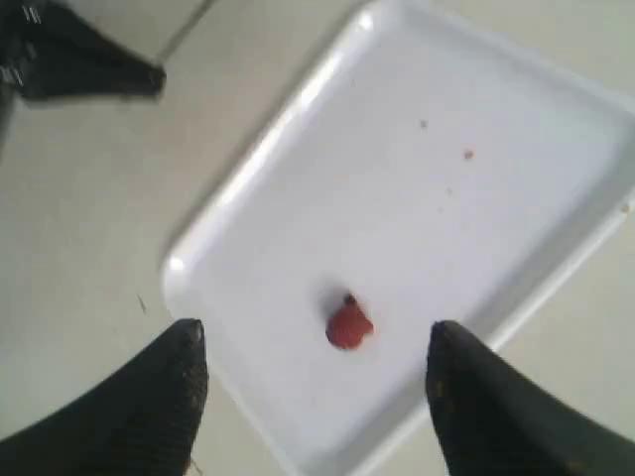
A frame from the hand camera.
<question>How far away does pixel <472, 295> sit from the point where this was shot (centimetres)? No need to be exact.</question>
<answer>25</answer>
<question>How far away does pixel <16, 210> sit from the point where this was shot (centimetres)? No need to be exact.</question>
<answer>45</answer>
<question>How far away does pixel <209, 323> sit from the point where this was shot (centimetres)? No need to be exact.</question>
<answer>32</answer>
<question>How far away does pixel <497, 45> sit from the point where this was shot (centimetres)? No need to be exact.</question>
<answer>27</answer>
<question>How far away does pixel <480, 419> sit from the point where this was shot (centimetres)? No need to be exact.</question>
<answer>9</answer>
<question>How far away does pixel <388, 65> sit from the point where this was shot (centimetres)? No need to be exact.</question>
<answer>30</answer>
